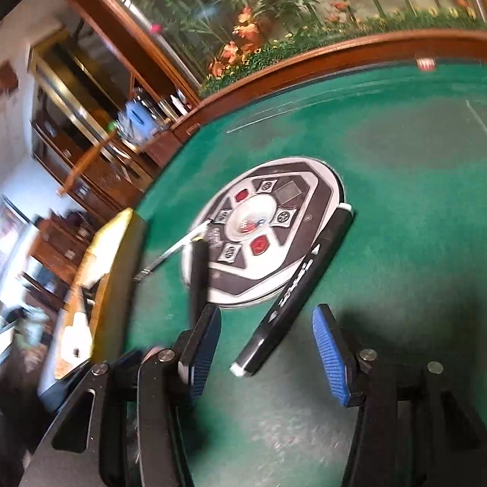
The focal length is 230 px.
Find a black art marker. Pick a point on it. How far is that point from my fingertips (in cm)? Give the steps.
Where the fingertips would meet: pixel (269, 312), depth ≈ 12.9 cm
Black art marker: pixel (278, 321), depth ≈ 15.1 cm
Forward = object depth - fingertip depth = 15.1 - 12.9 = 2.2 cm
Right of the fingertips ≈ 0.6 cm
Down from the fingertips ≈ 1.2 cm
Total distance = √(forward² + right² + down²) = √(2.2² + 0.6² + 1.2²) = 2.6 cm
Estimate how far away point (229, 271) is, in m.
0.219
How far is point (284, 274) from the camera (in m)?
0.185
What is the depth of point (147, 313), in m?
0.250
